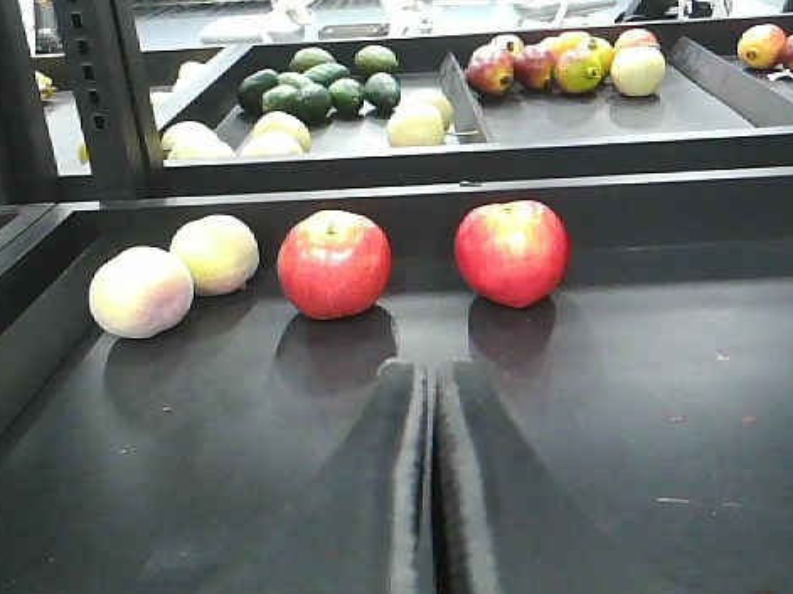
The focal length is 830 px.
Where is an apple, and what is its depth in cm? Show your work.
Location: (334, 265)
Edges: (276, 265), (391, 265)
Apparent size = 391 - 276 = 115 px
Real size ≈ 9.7 cm
Distance = focal length · real size / apparent size = 830 · 9.7 / 115 = 70.0 cm
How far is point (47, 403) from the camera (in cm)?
63.4
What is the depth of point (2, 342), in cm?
63.2
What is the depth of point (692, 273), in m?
0.765
